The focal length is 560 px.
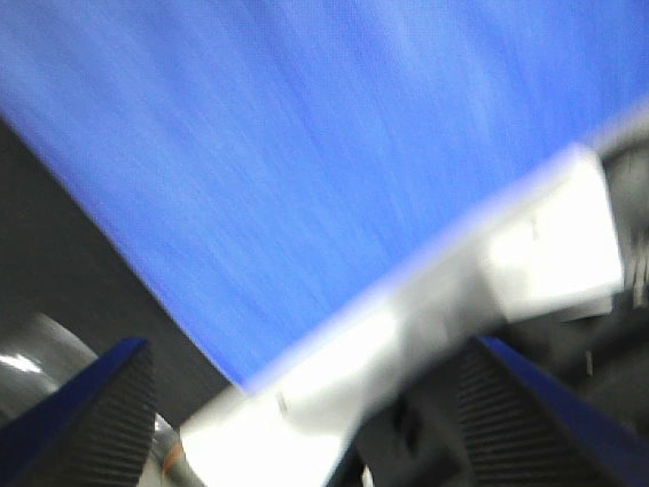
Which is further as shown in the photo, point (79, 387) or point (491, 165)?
point (491, 165)

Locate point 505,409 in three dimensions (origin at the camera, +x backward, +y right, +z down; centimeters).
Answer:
(-10.1, 3.1, 2.9)

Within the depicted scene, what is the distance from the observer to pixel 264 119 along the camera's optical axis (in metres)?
0.23

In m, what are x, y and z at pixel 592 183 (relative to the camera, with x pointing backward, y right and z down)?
(-0.313, 0.145, -0.033)

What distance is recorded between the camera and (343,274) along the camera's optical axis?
0.27 meters

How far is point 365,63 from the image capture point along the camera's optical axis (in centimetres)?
24.0

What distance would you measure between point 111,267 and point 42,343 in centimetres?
4.3

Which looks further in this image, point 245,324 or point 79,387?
point 245,324

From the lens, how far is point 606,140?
30.0cm

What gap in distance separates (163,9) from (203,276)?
0.11 meters

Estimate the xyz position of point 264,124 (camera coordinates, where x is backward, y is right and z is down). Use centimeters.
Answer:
(-23.5, -2.5, -5.0)

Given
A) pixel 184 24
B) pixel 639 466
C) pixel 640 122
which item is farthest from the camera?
pixel 640 122

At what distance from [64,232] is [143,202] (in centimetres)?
3.3

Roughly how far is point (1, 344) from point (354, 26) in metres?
0.20

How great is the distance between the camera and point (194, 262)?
0.801ft

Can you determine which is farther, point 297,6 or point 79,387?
point 297,6

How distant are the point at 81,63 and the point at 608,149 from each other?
0.858ft

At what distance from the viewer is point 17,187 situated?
0.21m

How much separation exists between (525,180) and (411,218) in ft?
0.21

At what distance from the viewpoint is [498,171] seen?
28.2 centimetres

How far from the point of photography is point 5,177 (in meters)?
0.21

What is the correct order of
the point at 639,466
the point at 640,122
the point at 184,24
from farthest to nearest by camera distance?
the point at 640,122
the point at 184,24
the point at 639,466

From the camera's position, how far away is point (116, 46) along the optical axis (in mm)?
205
